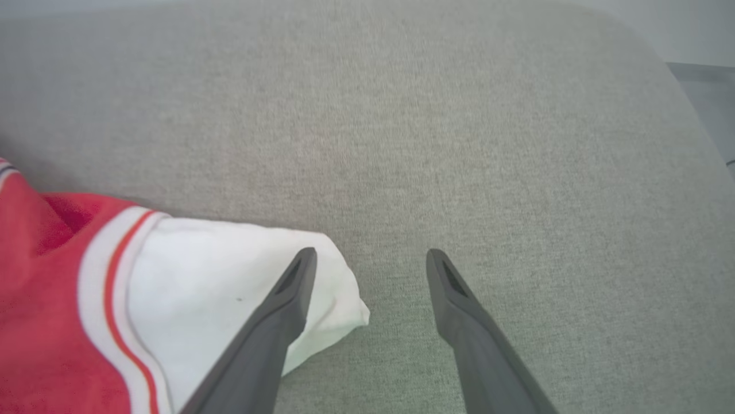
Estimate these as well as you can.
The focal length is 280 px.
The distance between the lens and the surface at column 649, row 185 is 8 inches.
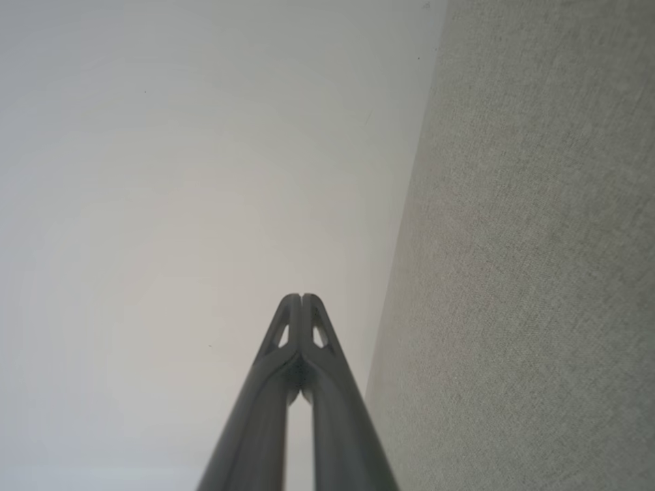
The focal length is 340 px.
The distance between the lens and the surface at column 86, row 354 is 24 inches.
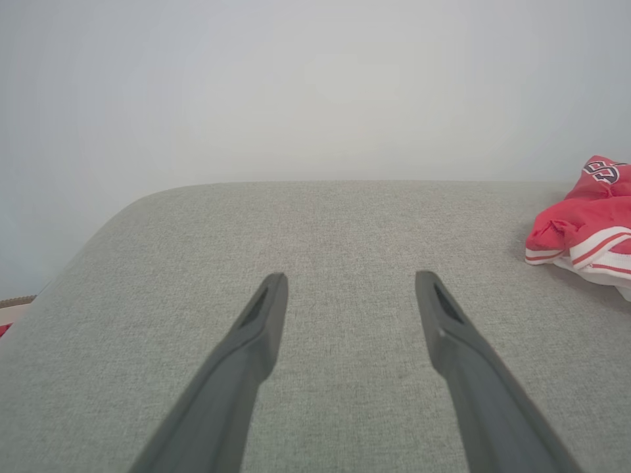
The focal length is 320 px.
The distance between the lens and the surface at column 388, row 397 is 8 inches.
